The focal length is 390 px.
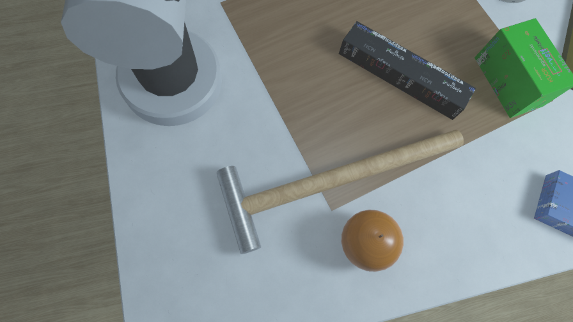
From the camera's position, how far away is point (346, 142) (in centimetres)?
54.7

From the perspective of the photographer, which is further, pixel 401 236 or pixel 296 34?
pixel 296 34

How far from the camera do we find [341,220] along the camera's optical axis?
0.51 m

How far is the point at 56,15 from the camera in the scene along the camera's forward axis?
4.484 feet

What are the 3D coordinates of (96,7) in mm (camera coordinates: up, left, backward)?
(130, 161, -328)

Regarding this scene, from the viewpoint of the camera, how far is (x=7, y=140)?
47.88 inches

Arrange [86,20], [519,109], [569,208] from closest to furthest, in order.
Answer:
1. [86,20]
2. [569,208]
3. [519,109]

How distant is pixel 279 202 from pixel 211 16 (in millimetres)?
317

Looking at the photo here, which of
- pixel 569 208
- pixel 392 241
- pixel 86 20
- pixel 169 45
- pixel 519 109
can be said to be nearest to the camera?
pixel 86 20

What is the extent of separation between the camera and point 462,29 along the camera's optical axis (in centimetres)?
61.9

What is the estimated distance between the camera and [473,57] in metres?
0.60

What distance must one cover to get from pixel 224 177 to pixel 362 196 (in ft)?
0.61

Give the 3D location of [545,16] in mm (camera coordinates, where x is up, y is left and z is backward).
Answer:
(237, -426, -637)

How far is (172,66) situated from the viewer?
462mm

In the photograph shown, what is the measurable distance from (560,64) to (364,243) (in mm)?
367

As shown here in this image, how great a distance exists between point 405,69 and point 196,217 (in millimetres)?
352

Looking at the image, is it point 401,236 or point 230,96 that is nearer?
point 401,236

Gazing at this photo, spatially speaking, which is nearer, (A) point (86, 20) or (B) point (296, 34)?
(A) point (86, 20)

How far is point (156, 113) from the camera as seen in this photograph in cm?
51.0

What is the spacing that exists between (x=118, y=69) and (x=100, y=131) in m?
0.80

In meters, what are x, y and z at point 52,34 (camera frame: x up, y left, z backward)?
(0.440, 0.810, -1.343)

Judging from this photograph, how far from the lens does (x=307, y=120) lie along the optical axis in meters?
0.56

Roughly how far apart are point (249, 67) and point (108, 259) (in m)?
0.83
